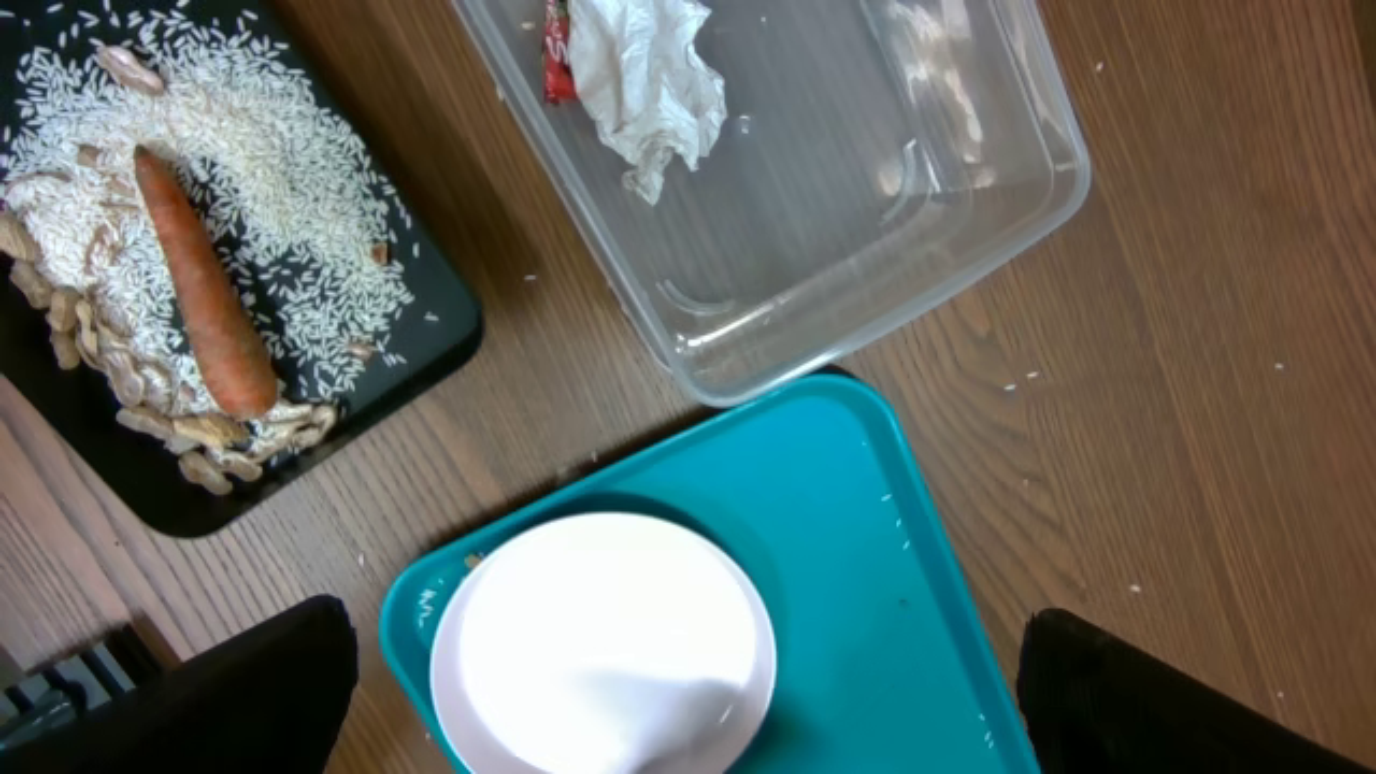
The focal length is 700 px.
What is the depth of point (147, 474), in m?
0.335
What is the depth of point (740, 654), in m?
0.391
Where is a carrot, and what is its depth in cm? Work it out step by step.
Position in the image: (226, 342)
Endpoints: (138, 147), (258, 416)
Size in pixels = √((258 − 138)² + (416 − 147)²) = 295 px
Actual size ≈ 13.0 cm
Distance = focal length × actual size ÷ size in pixels = 700 × 13.0 ÷ 295 = 30.8 cm
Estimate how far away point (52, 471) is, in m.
0.340
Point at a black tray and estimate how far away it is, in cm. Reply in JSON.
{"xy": [179, 508], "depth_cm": 33.7}
